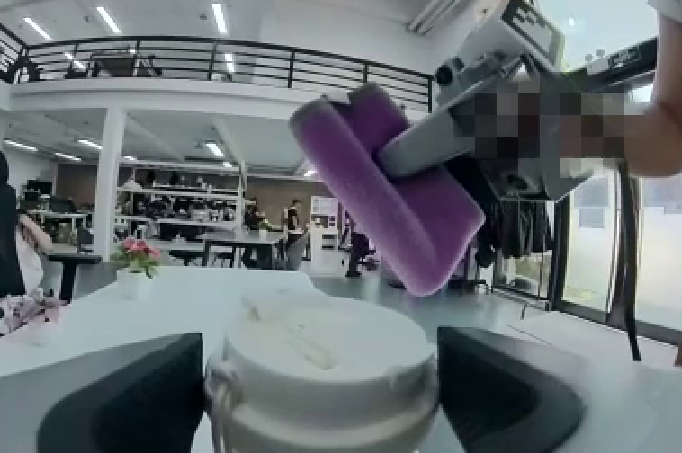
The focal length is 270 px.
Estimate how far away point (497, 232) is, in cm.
299.7
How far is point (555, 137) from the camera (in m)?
0.152
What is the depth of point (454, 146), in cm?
15.2
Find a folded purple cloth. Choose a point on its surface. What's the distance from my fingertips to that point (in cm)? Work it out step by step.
Where the fingertips would meet: pixel (343, 330), depth ≈ 11.0 cm
Folded purple cloth: pixel (389, 184), depth ≈ 15.2 cm
Forward = object depth - fingertip depth = 15.2 - 11.0 = 4.2 cm
Right of the fingertips ≈ 2.9 cm
Down from the fingertips ≈ -6.6 cm
Total distance = √(forward² + right² + down²) = √(4.2² + 2.9² + (-6.6)²) = 8.3 cm
